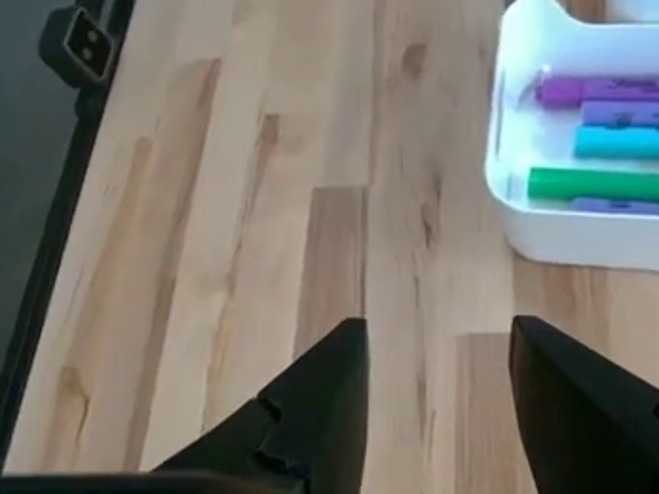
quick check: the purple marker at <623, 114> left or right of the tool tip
right
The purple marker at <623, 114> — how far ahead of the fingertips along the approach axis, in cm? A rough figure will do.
28
